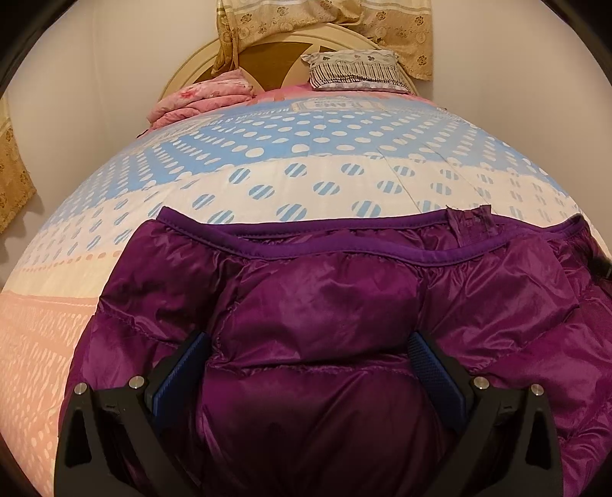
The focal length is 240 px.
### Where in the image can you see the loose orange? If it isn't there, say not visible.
not visible

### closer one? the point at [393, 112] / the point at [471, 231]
The point at [471, 231]

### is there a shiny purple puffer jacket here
Yes

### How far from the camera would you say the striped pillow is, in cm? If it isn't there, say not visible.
94.4 cm

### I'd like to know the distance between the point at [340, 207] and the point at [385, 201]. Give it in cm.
4.8 cm

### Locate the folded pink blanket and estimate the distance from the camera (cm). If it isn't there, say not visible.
[204, 104], 85.7 cm

